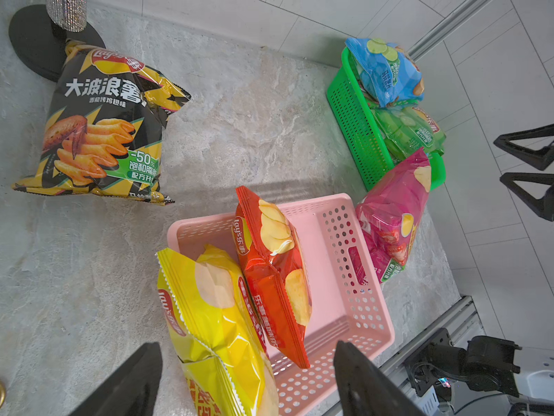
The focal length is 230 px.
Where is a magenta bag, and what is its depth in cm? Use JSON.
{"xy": [389, 213], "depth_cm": 40.6}
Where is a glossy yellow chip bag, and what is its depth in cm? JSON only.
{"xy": [215, 334], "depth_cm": 16.9}
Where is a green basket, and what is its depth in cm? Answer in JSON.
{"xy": [361, 132], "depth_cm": 55.7}
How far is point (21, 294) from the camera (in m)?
0.259
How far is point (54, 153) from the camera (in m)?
0.252
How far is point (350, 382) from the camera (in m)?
0.078
